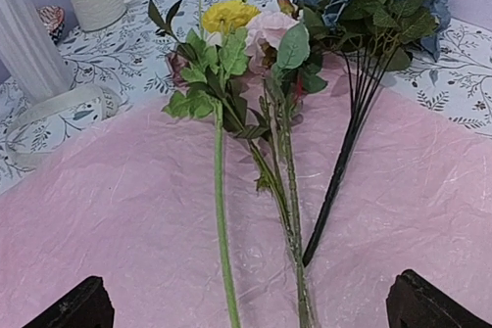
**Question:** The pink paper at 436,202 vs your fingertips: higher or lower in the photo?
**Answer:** higher

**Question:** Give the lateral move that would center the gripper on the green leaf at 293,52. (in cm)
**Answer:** right by 5.0

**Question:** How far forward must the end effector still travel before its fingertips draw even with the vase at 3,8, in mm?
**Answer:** 297

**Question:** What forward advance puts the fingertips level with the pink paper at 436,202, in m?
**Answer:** 0.136

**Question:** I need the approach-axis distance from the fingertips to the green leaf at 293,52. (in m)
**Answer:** 0.277

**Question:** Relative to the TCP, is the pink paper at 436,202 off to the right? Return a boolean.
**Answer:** true

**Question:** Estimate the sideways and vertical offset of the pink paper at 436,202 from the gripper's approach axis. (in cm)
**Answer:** right by 16.4, down by 7.9

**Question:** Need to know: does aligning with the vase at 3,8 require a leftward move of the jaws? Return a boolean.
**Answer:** true

